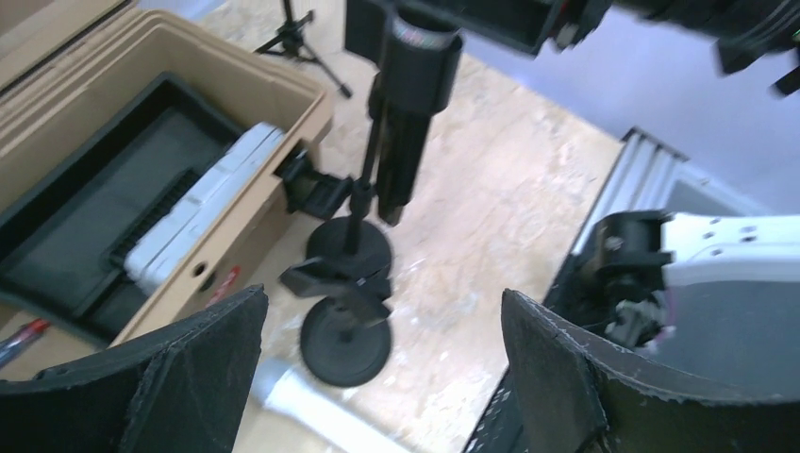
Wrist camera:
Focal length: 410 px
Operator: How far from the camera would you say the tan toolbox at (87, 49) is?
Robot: 40.0 centimeters.
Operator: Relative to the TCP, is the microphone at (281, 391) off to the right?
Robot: Nope.
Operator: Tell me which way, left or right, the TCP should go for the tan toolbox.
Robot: Left.
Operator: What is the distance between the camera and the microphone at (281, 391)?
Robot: 41.0 centimeters.
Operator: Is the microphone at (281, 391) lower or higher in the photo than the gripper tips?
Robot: Lower.
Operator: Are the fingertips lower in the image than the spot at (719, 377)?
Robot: Nope.
